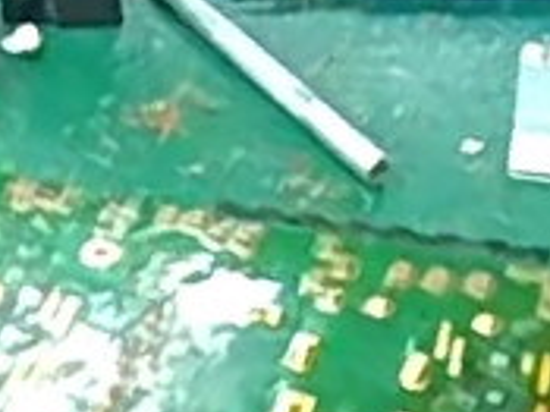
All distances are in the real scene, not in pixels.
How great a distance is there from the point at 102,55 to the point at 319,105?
64 millimetres

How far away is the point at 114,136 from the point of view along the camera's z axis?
43.0 cm

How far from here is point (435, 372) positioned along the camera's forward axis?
12.46 inches

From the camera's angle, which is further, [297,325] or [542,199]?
[542,199]

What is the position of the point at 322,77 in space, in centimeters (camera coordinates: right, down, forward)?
(1.2, -3.2, 44.3)

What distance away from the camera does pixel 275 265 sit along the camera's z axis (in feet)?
1.109

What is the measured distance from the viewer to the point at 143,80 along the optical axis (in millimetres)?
446

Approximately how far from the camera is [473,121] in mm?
431

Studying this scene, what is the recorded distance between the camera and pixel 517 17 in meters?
0.467

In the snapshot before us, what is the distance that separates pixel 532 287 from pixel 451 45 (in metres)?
0.132

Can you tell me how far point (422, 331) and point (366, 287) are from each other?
0.016m

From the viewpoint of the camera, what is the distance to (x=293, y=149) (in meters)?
0.423

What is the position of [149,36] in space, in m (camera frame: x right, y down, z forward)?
(-0.033, -0.044, 0.461)

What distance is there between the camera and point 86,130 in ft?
1.413

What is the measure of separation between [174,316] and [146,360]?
0.043ft

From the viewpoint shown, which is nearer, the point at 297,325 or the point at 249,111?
the point at 297,325

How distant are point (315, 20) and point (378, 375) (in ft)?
0.549

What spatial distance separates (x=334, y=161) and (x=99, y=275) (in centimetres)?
9.9

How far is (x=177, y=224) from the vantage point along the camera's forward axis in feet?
1.148

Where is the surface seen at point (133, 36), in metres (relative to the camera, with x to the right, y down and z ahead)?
(-0.037, -0.044, 0.461)
